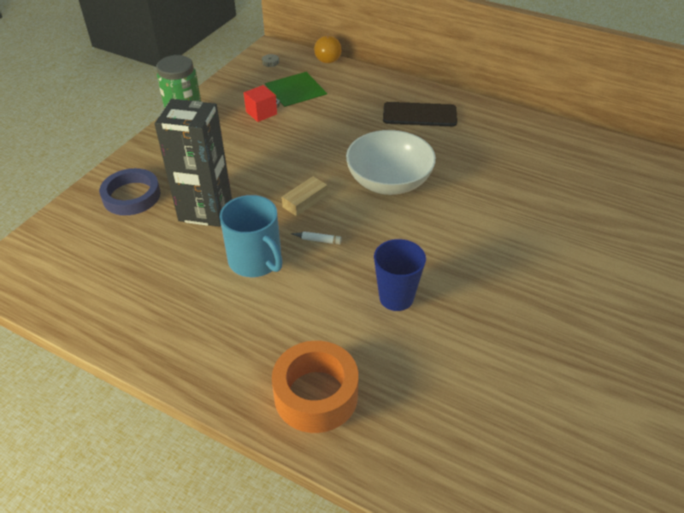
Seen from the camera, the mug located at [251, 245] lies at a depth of 101 centimetres.
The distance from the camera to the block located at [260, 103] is 133 centimetres.
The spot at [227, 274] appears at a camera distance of 107 centimetres.
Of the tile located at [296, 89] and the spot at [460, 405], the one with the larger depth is the tile located at [296, 89].
